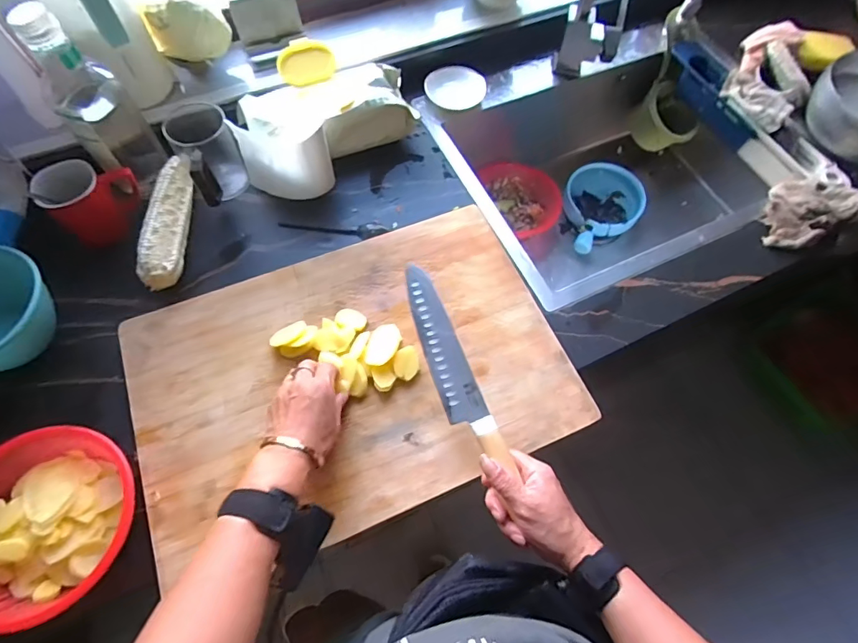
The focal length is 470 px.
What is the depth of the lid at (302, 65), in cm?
70.5
